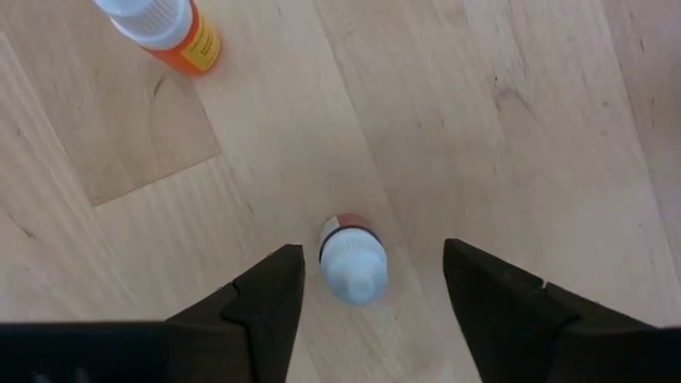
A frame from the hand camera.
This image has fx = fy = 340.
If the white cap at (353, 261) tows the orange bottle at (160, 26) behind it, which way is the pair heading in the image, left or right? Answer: Right
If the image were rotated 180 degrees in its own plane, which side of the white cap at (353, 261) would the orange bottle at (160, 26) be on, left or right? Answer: Right
